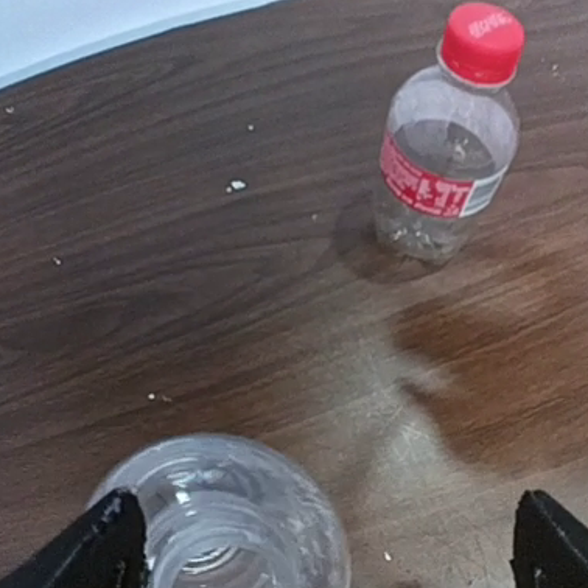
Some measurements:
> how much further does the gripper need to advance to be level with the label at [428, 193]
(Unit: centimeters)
16.2
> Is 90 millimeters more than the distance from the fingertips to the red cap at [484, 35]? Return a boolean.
false
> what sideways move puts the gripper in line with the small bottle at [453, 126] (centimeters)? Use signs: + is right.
5.1
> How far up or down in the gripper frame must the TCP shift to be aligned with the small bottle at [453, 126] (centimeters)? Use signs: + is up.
4.9
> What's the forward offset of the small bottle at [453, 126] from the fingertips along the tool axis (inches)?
5.7
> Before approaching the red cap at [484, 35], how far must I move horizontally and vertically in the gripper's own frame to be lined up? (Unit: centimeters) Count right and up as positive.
(5.6, 8.7)
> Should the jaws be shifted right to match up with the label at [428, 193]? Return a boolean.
true
